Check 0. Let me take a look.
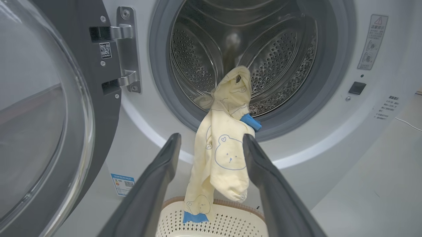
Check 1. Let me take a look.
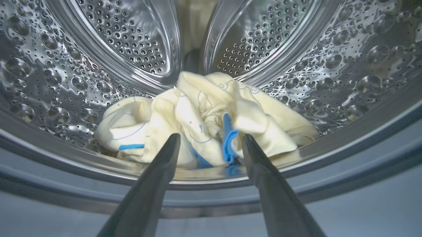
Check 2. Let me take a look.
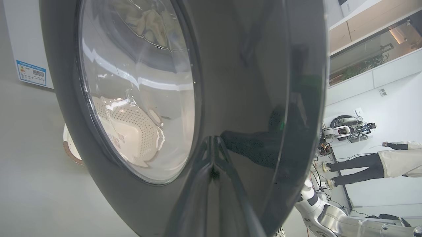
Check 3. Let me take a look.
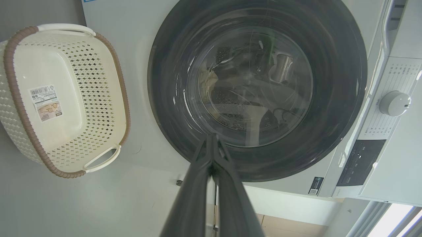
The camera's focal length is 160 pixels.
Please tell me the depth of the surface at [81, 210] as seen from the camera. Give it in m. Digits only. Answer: 0.498
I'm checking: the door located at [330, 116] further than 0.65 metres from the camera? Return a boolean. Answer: False
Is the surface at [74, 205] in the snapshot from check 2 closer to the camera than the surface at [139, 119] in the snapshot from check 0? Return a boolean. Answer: False
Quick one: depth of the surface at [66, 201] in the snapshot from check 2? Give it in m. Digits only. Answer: 0.489
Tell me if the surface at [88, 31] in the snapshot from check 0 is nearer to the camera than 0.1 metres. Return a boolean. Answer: False
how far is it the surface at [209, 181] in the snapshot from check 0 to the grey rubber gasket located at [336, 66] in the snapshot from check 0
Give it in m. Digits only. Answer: 0.326
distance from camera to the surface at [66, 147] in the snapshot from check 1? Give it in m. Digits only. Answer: 0.149
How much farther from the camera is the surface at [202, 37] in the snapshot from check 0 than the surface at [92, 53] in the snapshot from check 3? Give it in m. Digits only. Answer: 0.162
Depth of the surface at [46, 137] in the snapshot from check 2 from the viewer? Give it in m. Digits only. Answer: 0.517
